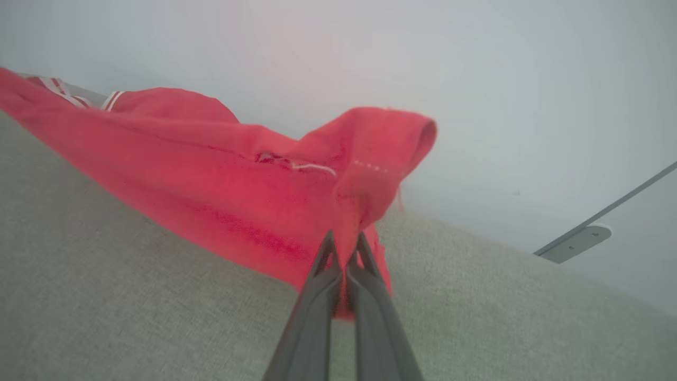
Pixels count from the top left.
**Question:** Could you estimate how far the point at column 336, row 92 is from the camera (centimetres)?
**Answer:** Approximately 36 centimetres.

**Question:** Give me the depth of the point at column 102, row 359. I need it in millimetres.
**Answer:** 173 millimetres from the camera.

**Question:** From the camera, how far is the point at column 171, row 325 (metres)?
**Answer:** 0.19 metres from the camera.

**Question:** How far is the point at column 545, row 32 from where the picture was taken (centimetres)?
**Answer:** Estimated at 24 centimetres.

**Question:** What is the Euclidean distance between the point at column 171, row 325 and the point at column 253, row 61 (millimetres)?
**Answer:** It comes to 333 millimetres.

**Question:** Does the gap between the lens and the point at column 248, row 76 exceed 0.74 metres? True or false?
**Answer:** false

